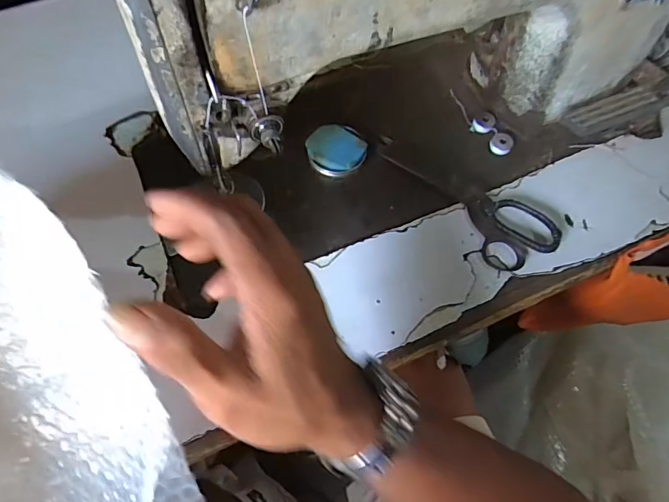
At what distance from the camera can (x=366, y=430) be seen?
0.237 metres

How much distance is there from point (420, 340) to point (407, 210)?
0.122 metres

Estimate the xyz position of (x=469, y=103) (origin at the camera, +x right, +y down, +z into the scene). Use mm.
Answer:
(138, -151, 471)

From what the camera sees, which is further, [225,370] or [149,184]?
[149,184]

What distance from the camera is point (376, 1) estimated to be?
9.90 inches

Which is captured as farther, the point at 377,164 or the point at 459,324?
the point at 377,164

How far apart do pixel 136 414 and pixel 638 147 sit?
0.500m

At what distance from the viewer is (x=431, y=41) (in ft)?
1.656

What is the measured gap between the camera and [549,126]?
44.9cm

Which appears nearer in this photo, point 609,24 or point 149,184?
point 609,24

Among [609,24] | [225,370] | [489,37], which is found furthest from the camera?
[489,37]

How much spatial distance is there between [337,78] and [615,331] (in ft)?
2.211

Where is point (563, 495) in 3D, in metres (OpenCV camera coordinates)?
(0.154, 0.165, 0.306)

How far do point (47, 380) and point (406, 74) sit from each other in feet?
1.392

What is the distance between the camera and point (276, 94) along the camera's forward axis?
0.928 feet

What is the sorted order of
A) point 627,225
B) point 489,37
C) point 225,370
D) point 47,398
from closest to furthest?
1. point 225,370
2. point 47,398
3. point 627,225
4. point 489,37

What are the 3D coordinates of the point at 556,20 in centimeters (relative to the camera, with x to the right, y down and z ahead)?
(16.6, -17.3, 34.9)

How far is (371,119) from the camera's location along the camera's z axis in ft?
1.504

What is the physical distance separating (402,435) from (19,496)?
236 mm

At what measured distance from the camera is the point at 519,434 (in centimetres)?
88.6

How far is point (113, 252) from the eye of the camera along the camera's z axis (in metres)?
0.402

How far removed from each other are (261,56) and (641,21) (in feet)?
1.039

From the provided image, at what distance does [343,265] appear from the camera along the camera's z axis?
38.7 centimetres
